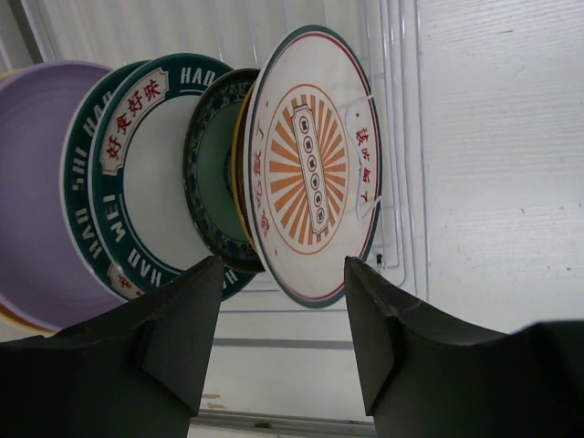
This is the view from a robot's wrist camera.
| viewer distance to the purple-backed plate at (36, 228) | 23.8 cm |
| depth at the teal plate at (214, 169) | 24.8 cm |
| the teal plate at (214, 169) / the purple-backed plate at (36, 228) distance | 12.6 cm |
| nearest pick (the orange sunburst plate at (315, 164), the rack at (401, 137)) | the orange sunburst plate |
| the orange sunburst plate at (315, 164) / the rack at (401, 137) distance | 11.5 cm |
| further back: the spot at pixel (26, 267) or the spot at pixel (448, 318) | the spot at pixel (26, 267) |
| less depth (the spot at pixel (374, 155) vs the spot at pixel (310, 57)) | the spot at pixel (310, 57) |
